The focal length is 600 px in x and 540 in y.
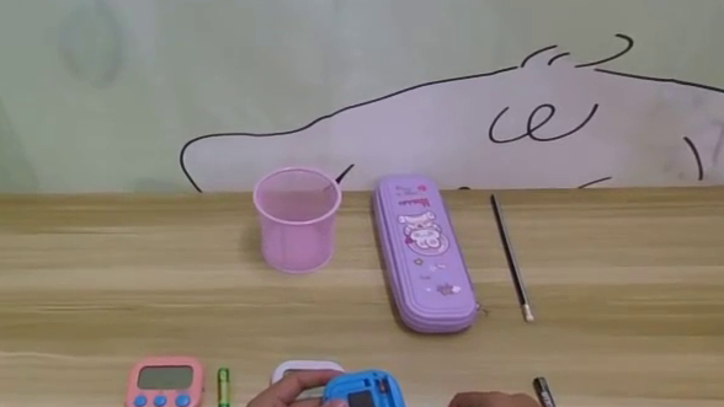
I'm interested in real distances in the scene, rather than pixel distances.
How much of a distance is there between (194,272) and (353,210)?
0.671ft

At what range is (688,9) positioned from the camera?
24.46 inches

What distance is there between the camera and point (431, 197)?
2.325 feet

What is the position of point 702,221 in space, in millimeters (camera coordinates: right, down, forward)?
(378, 20, 761)

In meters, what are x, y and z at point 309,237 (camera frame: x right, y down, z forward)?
(-0.058, 0.041, 0.654)

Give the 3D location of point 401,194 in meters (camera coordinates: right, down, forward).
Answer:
(0.042, -0.012, 0.702)

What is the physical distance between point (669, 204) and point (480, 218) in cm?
22.2

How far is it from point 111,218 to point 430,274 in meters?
0.371

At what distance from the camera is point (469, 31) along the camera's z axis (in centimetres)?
60.4

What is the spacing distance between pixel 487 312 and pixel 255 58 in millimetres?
369

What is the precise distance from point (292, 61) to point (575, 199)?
0.391 meters

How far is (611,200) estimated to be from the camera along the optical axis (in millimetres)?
775

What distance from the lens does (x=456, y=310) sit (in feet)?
1.996

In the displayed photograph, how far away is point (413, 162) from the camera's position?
724 millimetres

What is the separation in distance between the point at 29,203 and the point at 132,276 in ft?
0.605

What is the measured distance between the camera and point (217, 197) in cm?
72.2

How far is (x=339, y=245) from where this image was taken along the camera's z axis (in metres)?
0.691

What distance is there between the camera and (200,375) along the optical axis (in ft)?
1.769
